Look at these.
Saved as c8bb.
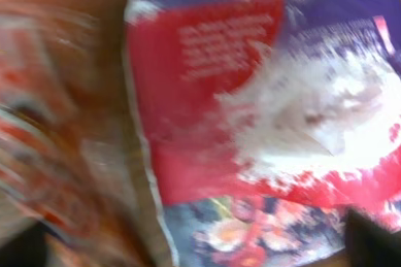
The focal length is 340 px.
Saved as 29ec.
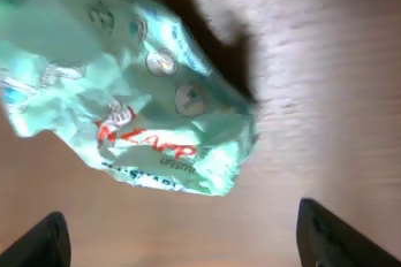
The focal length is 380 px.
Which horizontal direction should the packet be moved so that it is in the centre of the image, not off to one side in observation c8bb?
left
